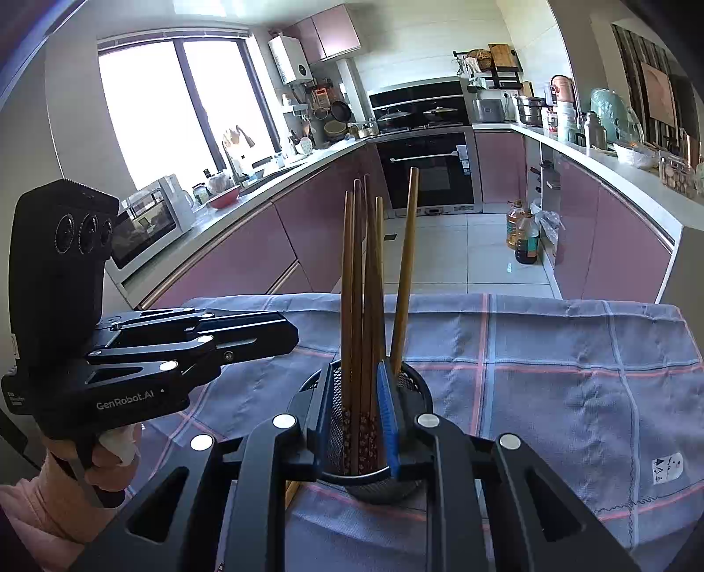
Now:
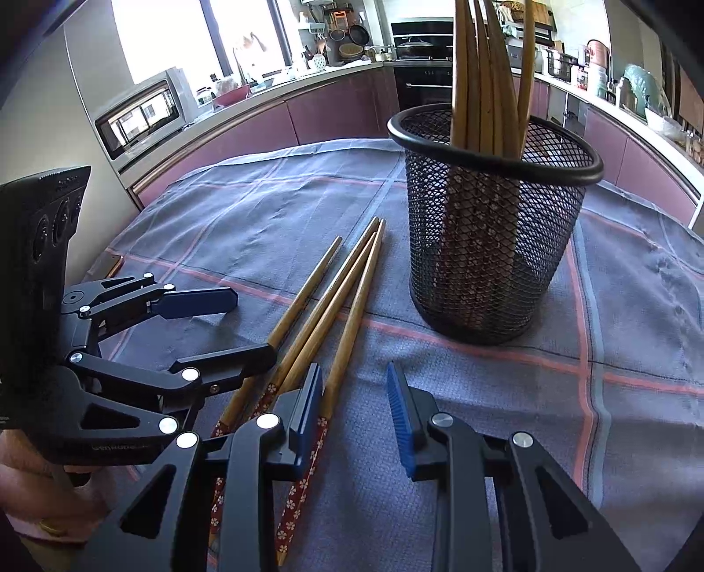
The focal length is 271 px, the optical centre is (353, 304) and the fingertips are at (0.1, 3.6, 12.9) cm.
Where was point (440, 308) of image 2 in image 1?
[350, 484]
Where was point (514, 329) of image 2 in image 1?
[399, 498]
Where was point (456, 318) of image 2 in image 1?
[362, 489]
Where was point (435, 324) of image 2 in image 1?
[350, 490]
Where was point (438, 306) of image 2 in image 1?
[349, 482]
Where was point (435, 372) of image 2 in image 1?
[346, 520]
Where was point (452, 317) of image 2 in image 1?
[359, 488]
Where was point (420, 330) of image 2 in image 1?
[342, 494]
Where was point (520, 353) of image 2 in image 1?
[402, 512]
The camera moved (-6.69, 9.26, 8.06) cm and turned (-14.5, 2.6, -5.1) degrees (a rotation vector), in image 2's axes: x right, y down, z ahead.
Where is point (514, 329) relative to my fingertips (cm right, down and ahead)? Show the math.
Match in image 1: (399, 498)
Lens distortion: too large to triangulate
Depth by eye ≈ 12.0 cm
Right of the camera ≈ 8.1 cm
Down from the camera ≈ 1.3 cm
From the fingertips = (right, down, depth) - fingertips = (8.1, 1.3, 12.0) - (0.1, 3.6, 12.9) = (8.0, -2.3, -0.9) cm
Between the fingers? no
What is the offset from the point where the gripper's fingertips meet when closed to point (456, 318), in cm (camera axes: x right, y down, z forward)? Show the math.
Match in image 1: (362, 489)
Lens distortion: too large to triangulate
Depth by eye ≈ 12.4 cm
Right of the camera ≈ 5.0 cm
Down from the camera ≈ 0.7 cm
From the fingertips = (right, down, depth) - fingertips = (5.0, 0.7, 12.4) - (0.1, 3.6, 12.9) = (4.9, -2.9, -0.5) cm
Between the fingers? no
